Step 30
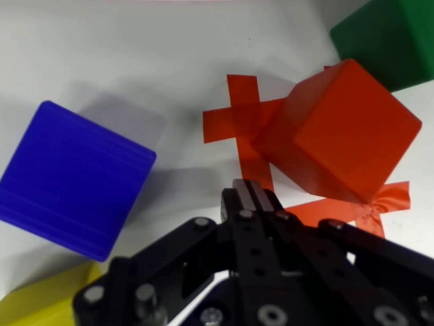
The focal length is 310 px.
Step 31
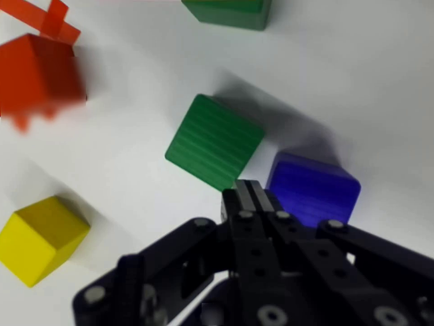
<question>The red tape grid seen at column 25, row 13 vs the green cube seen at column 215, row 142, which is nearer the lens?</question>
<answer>green cube</answer>
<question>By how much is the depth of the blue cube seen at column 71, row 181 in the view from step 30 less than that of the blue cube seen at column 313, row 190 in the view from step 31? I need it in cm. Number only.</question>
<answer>6.4</answer>
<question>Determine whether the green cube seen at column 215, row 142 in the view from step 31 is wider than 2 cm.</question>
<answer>yes</answer>
